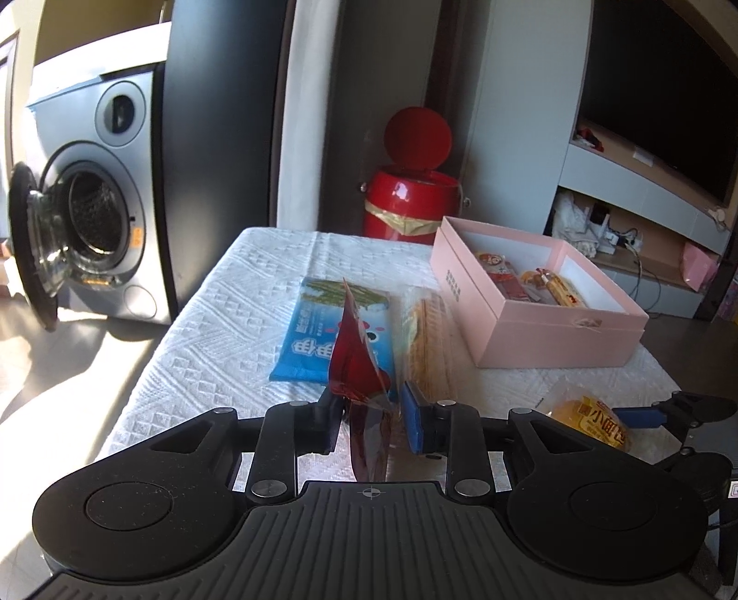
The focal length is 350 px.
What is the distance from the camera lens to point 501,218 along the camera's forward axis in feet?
4.395

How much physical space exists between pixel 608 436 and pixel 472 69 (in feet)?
4.434

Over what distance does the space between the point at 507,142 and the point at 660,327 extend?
152.8 cm

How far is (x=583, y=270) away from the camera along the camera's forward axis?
1.283ft

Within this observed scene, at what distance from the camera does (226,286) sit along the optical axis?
12.99 inches

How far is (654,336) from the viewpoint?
146.1cm

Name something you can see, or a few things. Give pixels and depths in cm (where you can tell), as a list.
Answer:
- red snack pouch [357, 369]
- pink box [553, 341]: 27.2 cm
- long clear-wrapped wafer roll [426, 341]
- blue snack packet [322, 333]: 27.0 cm

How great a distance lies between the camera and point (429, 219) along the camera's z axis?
0.796 m

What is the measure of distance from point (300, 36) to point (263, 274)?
519 mm

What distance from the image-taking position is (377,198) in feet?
2.690

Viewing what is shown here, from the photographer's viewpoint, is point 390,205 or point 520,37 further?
point 520,37

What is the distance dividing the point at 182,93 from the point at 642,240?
8.141ft

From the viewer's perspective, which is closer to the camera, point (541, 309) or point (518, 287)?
point (541, 309)

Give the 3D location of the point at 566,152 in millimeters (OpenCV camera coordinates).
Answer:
(813, -633, 1168)

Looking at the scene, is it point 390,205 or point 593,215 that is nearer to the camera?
point 390,205

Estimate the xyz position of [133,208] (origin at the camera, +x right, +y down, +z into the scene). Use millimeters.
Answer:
(-672, -272, 787)

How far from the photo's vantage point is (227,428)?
82 mm

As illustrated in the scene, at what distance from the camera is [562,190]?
145.6cm
